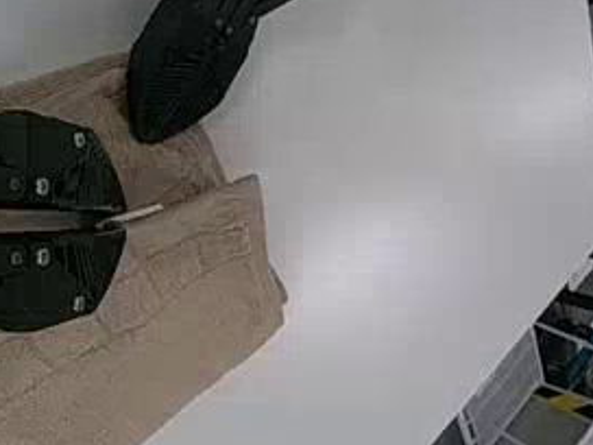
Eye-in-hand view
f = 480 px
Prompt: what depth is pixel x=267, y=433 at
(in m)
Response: I'd estimate 0.392 m.

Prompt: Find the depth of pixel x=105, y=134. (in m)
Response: Around 0.272 m.

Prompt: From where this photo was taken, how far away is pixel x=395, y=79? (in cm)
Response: The camera is 41.2 cm from pixel x=395, y=79.

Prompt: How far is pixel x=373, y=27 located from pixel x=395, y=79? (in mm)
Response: Around 49 mm.

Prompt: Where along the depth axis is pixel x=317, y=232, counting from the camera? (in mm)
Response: Depth: 389 mm.

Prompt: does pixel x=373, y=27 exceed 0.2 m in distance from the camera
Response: yep

